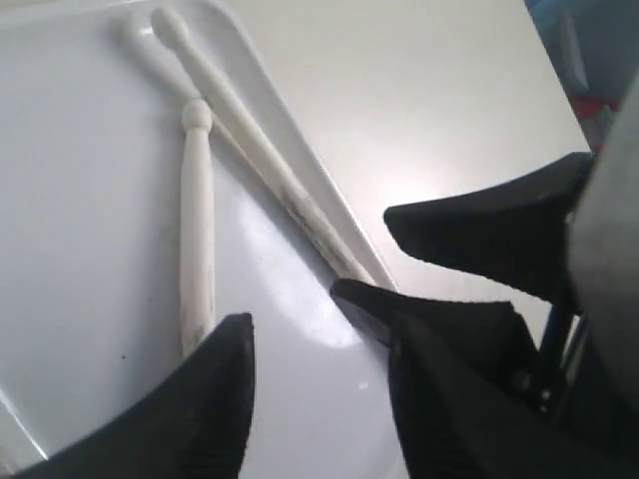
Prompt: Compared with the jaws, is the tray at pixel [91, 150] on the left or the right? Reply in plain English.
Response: Aligning the TCP with the tray at pixel [91, 150] requires a shift to the left.

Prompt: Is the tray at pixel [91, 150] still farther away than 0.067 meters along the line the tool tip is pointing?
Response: Yes

